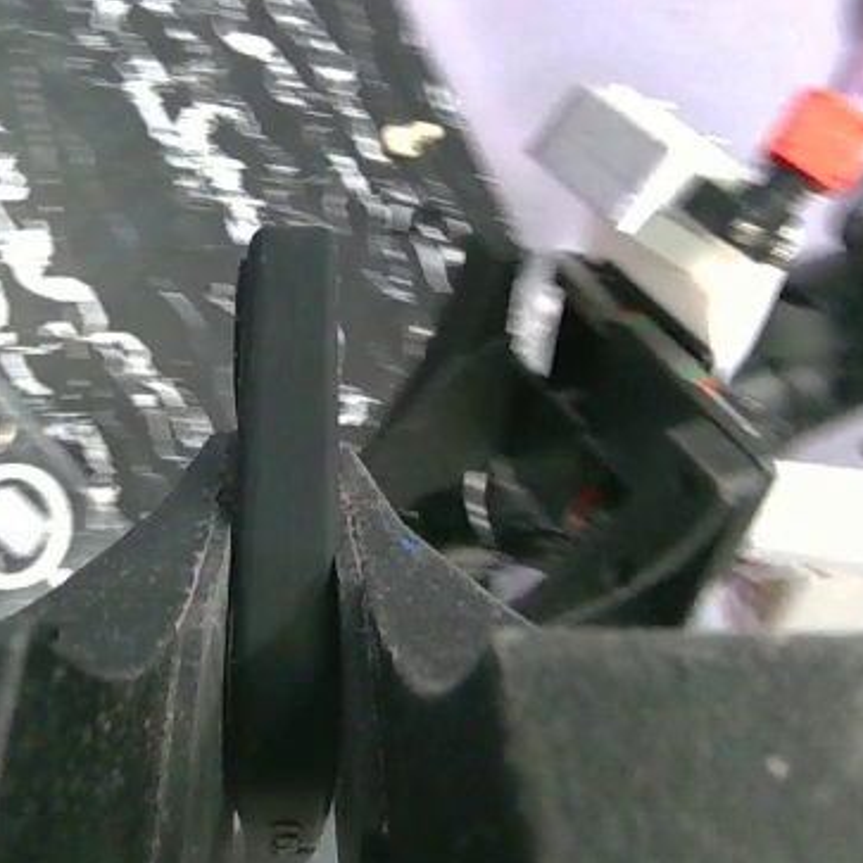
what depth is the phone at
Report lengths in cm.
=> 10.6 cm
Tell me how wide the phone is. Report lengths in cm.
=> 1.1 cm
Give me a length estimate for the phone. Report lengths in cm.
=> 7.7 cm
